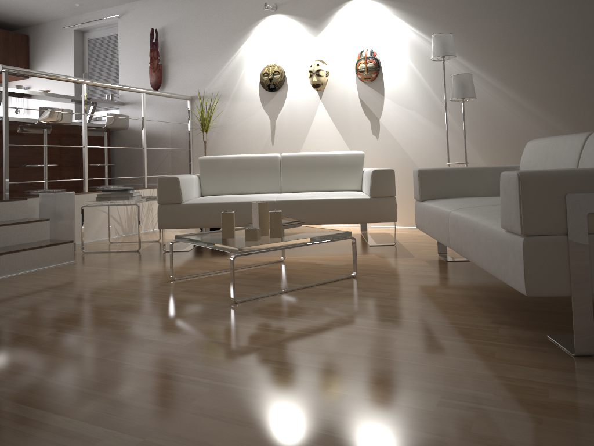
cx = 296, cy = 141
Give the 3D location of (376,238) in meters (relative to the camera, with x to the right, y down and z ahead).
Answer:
(0.66, 0.80, 4.23)

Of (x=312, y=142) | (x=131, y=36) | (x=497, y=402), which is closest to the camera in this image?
(x=497, y=402)

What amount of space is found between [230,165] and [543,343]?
3.09 m

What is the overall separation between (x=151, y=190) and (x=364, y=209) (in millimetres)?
2621

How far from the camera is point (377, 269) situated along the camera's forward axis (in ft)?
9.80

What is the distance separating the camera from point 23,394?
144 cm

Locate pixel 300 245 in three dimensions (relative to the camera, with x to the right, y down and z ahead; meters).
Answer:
(0.02, 0.53, 2.59)

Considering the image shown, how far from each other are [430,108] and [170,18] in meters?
3.39

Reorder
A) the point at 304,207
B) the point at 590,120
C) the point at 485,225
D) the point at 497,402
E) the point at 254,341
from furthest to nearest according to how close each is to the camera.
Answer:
1. the point at 590,120
2. the point at 304,207
3. the point at 485,225
4. the point at 254,341
5. the point at 497,402

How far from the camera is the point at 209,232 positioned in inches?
117

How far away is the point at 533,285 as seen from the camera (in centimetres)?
158

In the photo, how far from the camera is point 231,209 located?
3.74 m

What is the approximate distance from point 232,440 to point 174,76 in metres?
5.40

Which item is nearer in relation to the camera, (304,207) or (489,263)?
(489,263)

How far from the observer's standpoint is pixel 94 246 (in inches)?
170

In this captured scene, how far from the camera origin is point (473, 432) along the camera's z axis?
1.16 metres

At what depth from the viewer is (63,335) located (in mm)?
1960

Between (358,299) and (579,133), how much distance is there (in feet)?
4.61

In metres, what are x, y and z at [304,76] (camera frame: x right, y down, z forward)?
(0.08, -0.69, 5.38)

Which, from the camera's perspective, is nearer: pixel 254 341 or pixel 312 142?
pixel 254 341

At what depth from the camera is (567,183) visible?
1.59 m

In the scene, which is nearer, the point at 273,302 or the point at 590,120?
the point at 273,302

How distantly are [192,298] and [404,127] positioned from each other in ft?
9.82
